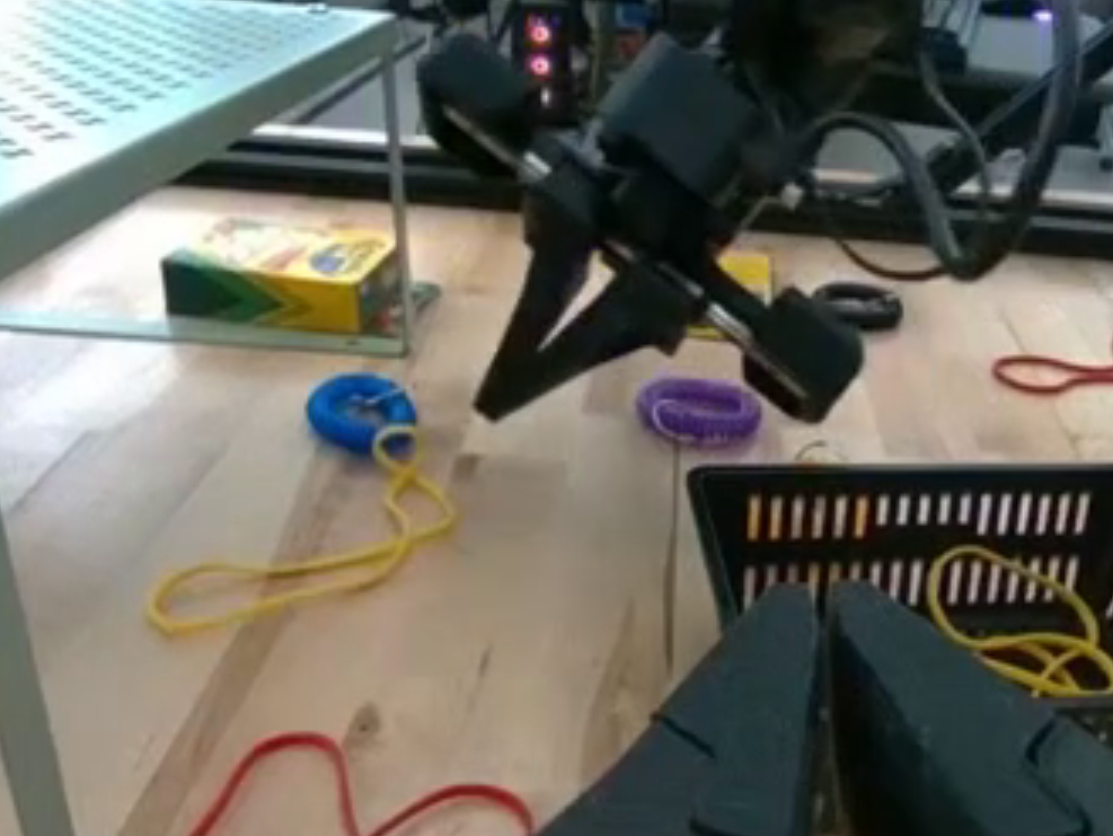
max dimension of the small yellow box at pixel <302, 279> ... 11.2 cm.
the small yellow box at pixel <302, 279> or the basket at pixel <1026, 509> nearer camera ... The basket.
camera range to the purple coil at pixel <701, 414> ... 47.8 cm.
